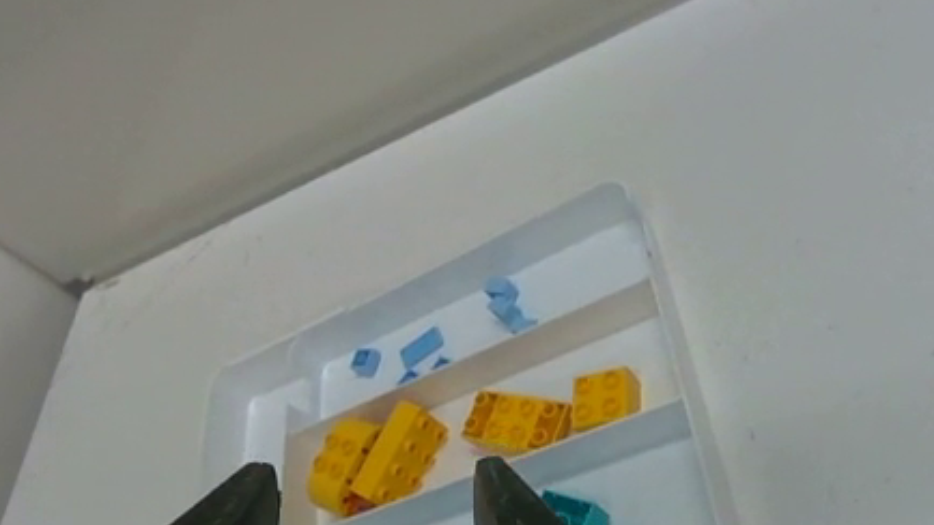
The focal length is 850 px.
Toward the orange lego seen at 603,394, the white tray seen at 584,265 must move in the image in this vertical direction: down.
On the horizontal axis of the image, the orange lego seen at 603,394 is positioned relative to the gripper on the right.
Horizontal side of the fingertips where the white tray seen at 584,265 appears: right
